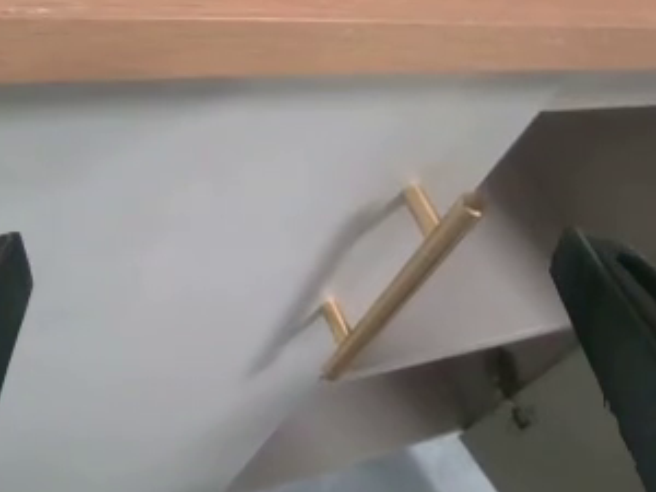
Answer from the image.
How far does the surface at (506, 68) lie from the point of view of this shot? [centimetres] 25.5 cm
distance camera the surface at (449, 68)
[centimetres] 24.0 cm
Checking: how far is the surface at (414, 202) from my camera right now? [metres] 0.335 m
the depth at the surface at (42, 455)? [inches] 17.7 in
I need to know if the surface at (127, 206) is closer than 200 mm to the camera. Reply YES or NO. NO
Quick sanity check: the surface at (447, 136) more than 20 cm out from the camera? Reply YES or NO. YES
